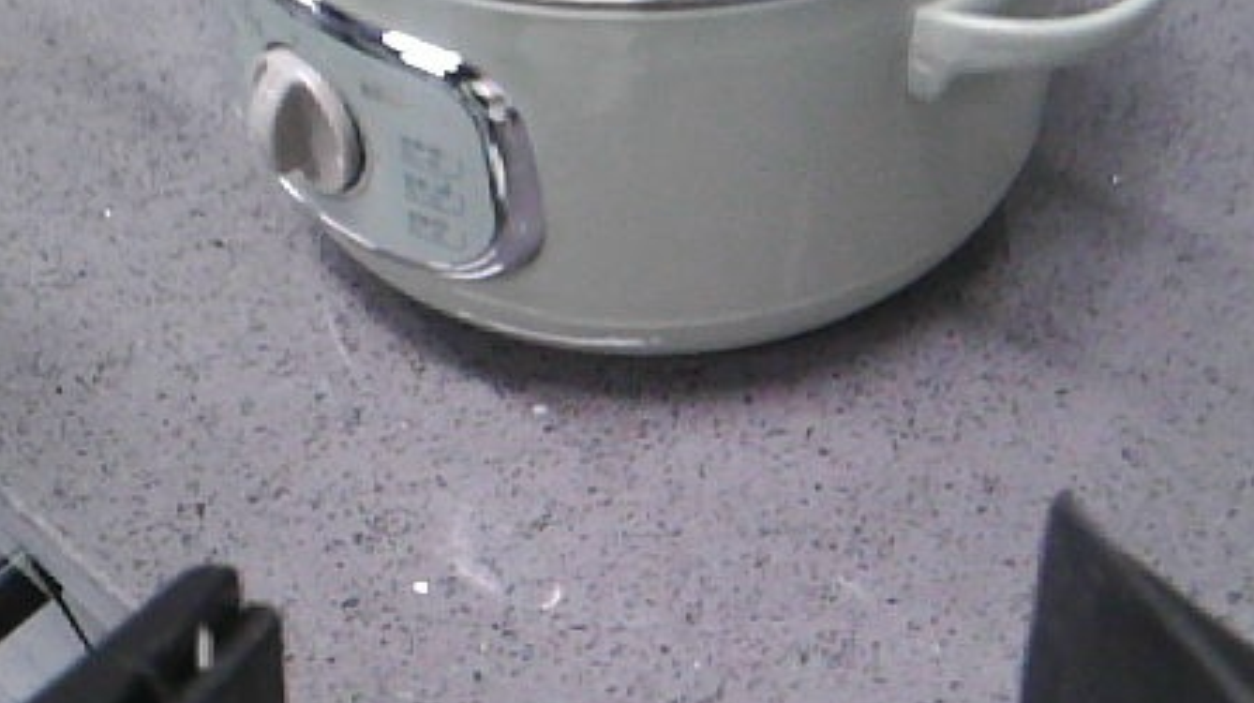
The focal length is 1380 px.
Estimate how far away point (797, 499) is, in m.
0.368
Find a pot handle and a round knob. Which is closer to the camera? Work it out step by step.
Pot handle: pixel (954, 40), depth: about 31.3 cm
Round knob: pixel (305, 130), depth: about 34.9 cm
Depths: 31.3 < 34.9
Closer: pot handle
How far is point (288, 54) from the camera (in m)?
0.341
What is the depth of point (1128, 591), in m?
0.100
